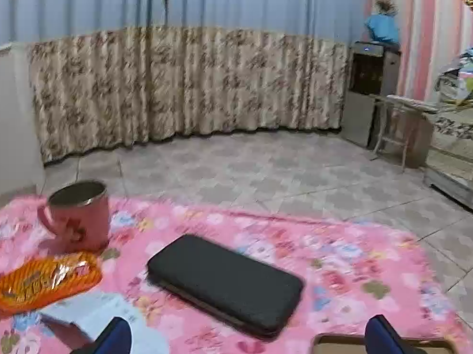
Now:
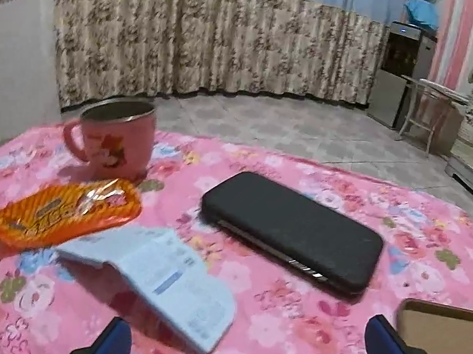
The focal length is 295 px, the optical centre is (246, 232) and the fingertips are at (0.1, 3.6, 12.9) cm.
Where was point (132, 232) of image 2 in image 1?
[94, 296]
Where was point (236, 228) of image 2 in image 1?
[173, 287]
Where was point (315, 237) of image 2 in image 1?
[238, 288]
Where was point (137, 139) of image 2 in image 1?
[93, 219]
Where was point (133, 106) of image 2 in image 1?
[92, 187]
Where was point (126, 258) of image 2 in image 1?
[84, 320]
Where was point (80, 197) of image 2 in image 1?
[54, 269]
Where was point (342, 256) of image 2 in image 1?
[261, 302]
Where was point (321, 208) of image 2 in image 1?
[248, 261]
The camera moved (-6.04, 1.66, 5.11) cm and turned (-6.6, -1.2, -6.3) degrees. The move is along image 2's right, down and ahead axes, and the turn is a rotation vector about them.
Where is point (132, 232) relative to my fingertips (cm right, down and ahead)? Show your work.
Match in image 1: (94, 296)
Lens distortion: too large to triangulate
Estimated depth: about 19.9 cm
Right of the camera: about -8.1 cm
Down from the camera: about 0.0 cm
Offset = (right, down, depth) - fingertips = (-8.1, 0.0, 19.9) - (0.1, 3.6, 12.9) = (-8.2, -3.6, 7.0) cm
Would closing now pinch that exact spot? no
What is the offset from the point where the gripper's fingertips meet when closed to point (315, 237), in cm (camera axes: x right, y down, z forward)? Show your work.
Match in image 1: (238, 288)
Lens distortion: small
Corrected for the turn = (238, 288) rotated by (6.6, 1.2, 6.3) degrees = (240, 253)
Shift in x = 240 - 315 = -75 px
Pixels from centre = 240 - 246 = -6 px
Depth = (focal length * move right - pixels from centre * move ahead) / shift = (295 * (-6.04) - (-6) * 5.11) / (-75) = (-1781.8 - (-30.66)) / (-75) = -1751.14 / (-75) = 23.3 cm
Right of the camera = (x - centre x) * depth / focal length = (315 - 246) * 23.3 / 295 = 5.4 cm
Down from the camera = (y - centre y) * depth / focal length = (237 - 232) * 23.3 / 295 = 0.4 cm
Offset = (right, down, depth) - fingertips = (5.4, 0.4, 23.3) - (0.1, 3.6, 12.9) = (5.3, -3.2, 10.4) cm
Would closing now pinch that exact spot? no
